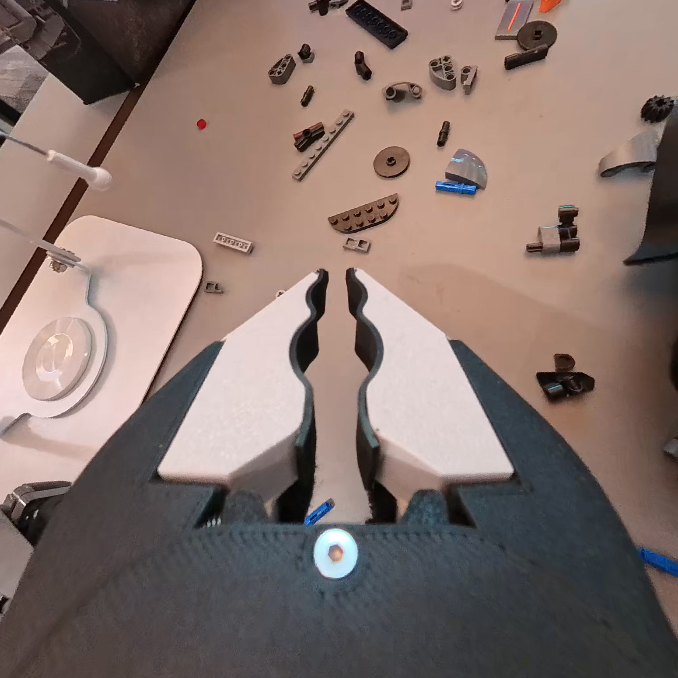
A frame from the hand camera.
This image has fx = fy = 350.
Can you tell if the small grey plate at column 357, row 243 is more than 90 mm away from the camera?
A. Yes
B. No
A
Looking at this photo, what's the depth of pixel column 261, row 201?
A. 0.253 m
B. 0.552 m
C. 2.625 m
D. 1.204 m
A
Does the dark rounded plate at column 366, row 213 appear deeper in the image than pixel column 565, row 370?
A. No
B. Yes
B
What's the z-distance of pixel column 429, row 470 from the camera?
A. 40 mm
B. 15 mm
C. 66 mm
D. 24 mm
C
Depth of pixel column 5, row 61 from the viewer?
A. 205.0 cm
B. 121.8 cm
A
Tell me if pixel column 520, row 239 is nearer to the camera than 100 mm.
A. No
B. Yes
A
